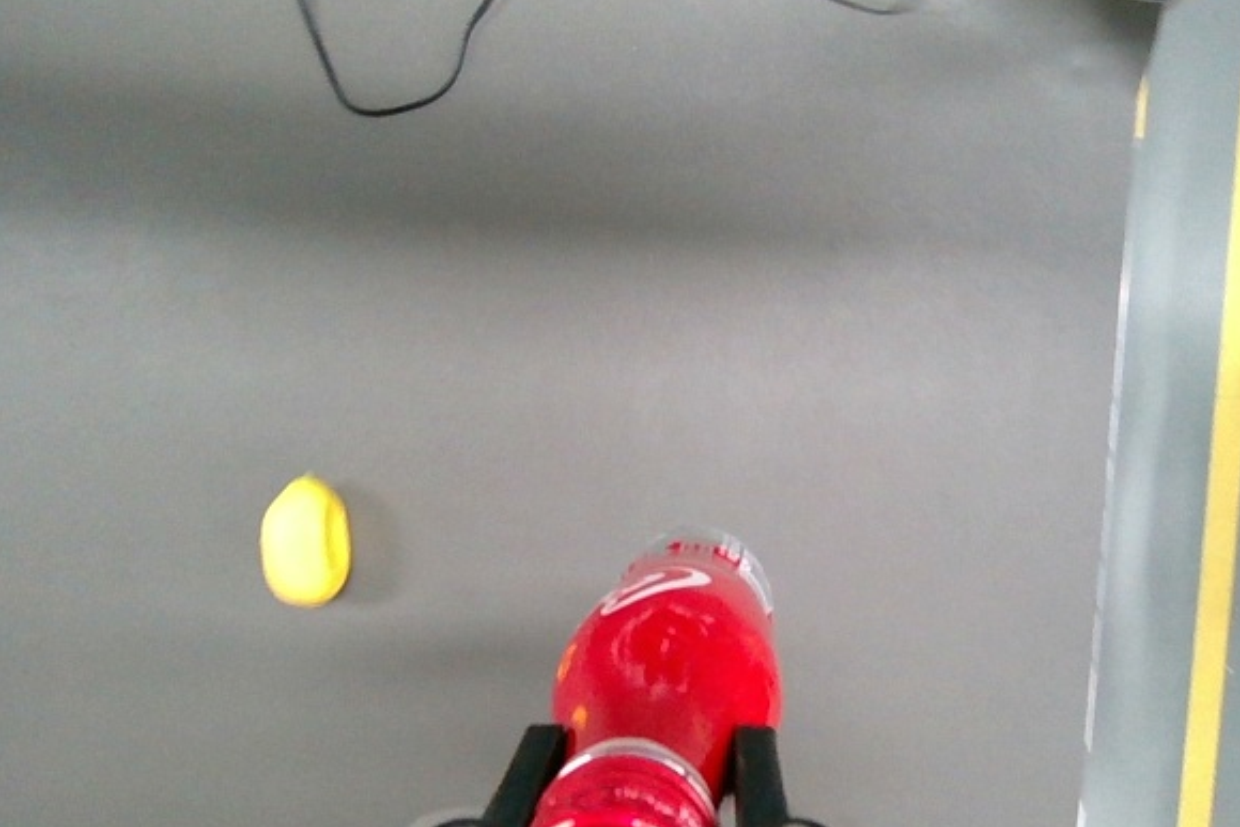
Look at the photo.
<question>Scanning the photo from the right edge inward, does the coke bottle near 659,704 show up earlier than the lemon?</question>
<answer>Yes</answer>
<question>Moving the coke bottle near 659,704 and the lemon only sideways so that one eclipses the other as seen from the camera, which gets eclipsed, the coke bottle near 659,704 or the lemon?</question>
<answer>The lemon</answer>
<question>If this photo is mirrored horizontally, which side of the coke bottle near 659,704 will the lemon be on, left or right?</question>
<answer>Right</answer>
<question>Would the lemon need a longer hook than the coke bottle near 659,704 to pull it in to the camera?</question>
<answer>Yes</answer>
